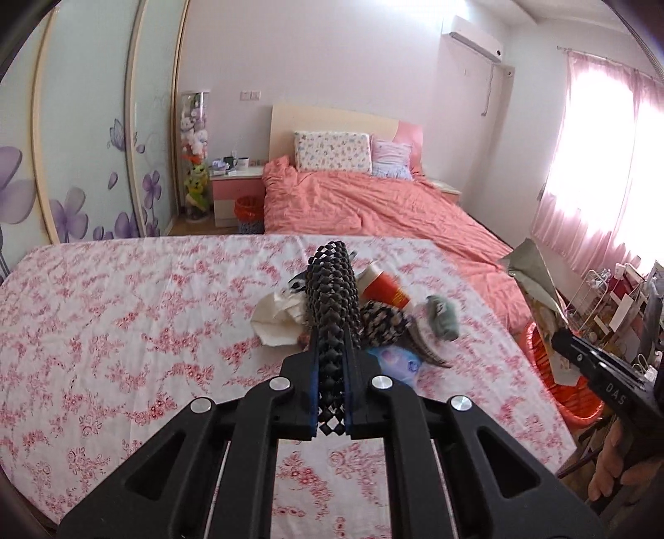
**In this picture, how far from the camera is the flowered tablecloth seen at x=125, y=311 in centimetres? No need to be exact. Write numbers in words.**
twenty-nine centimetres

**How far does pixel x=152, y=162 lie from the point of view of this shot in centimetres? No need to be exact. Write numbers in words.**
one hundred forty centimetres

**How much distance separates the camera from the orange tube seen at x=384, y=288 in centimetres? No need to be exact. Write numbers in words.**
thirty-two centimetres

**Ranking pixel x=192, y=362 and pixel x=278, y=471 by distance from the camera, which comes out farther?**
pixel x=192, y=362

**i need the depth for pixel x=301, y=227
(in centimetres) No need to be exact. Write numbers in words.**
one hundred seventeen centimetres

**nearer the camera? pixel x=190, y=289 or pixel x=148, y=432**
pixel x=148, y=432

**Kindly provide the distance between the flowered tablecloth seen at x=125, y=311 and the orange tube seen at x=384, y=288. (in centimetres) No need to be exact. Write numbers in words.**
thirty-nine centimetres

